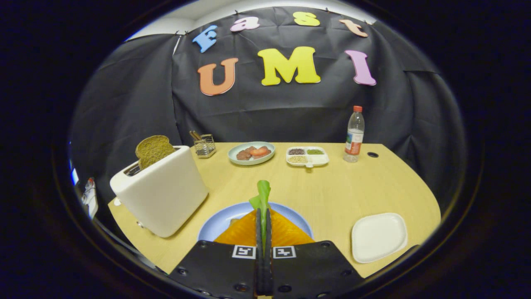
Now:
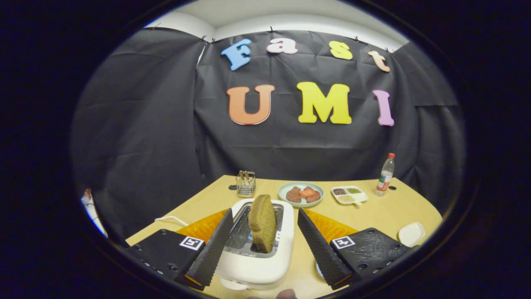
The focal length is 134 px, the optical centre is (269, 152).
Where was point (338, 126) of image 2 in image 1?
[305, 85]
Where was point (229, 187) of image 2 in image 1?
[196, 152]
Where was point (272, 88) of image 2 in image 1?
[235, 60]
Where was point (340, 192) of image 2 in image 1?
[296, 152]
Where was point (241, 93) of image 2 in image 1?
[209, 69]
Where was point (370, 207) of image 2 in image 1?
[328, 173]
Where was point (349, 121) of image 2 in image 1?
[317, 80]
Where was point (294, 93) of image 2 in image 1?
[256, 60]
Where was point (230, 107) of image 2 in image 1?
[201, 83]
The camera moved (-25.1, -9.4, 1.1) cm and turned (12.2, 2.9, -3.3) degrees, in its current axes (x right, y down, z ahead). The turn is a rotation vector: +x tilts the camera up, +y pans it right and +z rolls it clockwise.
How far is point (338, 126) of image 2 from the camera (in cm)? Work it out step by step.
In image 1: (305, 85)
Lens distortion: too large to triangulate
Estimated depth ≈ 76.2 cm
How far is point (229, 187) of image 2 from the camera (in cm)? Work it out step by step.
In image 1: (196, 152)
Lens distortion: too large to triangulate
Estimated depth ≈ 65.0 cm
